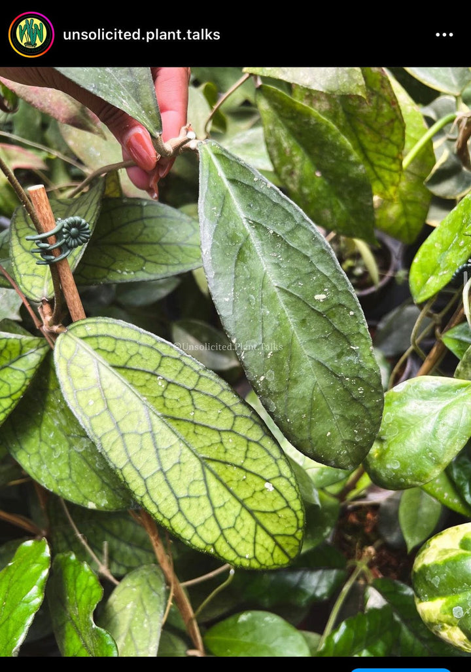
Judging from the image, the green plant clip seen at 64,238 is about 0.026 metres long.
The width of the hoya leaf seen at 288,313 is 0.057 metres.
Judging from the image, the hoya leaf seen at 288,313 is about 0.153 metres long.
